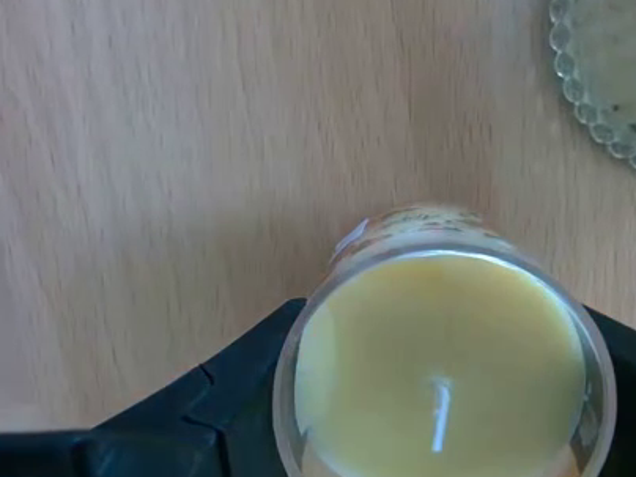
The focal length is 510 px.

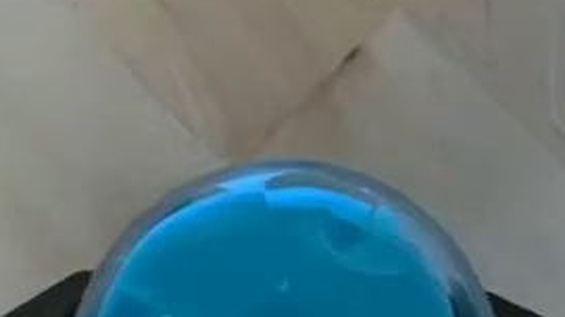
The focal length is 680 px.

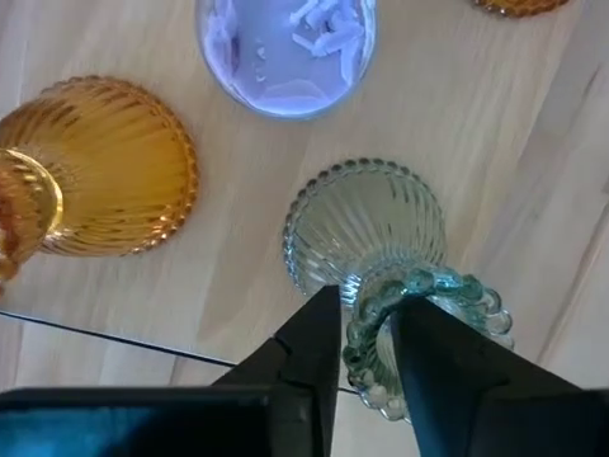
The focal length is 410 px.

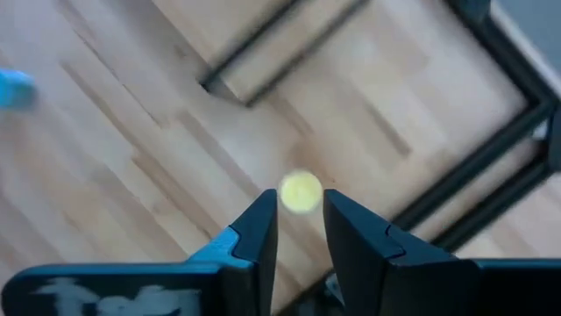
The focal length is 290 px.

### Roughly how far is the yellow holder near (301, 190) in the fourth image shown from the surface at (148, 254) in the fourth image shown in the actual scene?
23 cm

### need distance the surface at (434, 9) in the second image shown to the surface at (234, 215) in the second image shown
7 cm

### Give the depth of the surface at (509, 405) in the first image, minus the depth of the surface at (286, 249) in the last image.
-29 cm

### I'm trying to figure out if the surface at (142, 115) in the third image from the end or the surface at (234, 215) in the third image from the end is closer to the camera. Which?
the surface at (234, 215) in the third image from the end

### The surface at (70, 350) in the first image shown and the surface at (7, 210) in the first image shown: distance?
3 cm

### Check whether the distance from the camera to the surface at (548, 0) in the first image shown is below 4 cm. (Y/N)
N

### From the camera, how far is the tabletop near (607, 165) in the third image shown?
22 cm

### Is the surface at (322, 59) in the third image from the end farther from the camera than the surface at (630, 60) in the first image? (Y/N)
Y

